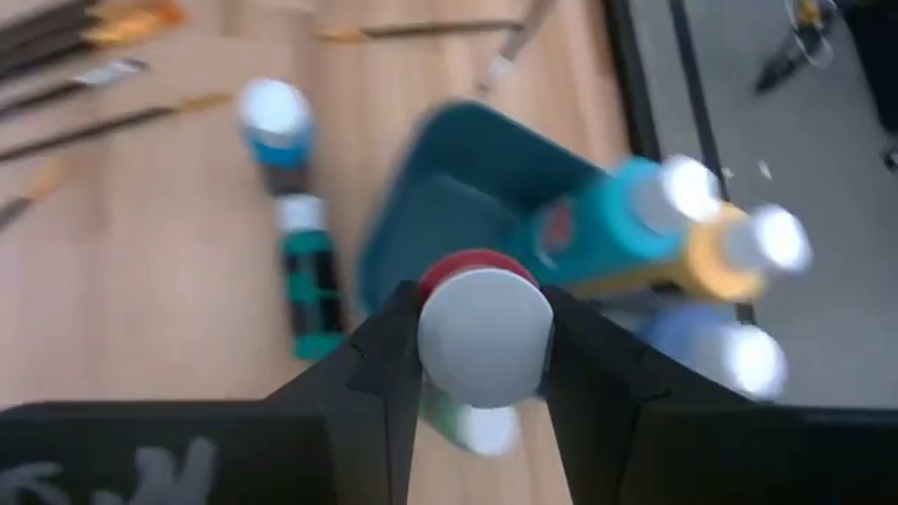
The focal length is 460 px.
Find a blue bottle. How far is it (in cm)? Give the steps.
Pixel: (612, 229)
Edges: (595, 177), (636, 267)
Size in the image = sqrt((636 - 595)^2 + (267 - 177)^2) = 99 px
Physical size: about 4.8 cm
Depth = focal length * physical size / size in the image = 460 * 4.8 / 99 = 22.3 cm
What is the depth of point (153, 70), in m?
0.294
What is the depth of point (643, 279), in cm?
24.3
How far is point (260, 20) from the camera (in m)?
0.319
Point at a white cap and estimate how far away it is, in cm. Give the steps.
Pixel: (675, 198)
Edges: (656, 173), (698, 222)
Size in the image = sqrt((698 - 656)^2 + (222 - 173)^2) = 65 px
Physical size: about 2.9 cm
Depth = focal length * physical size / size in the image = 460 * 2.9 / 65 = 20.5 cm
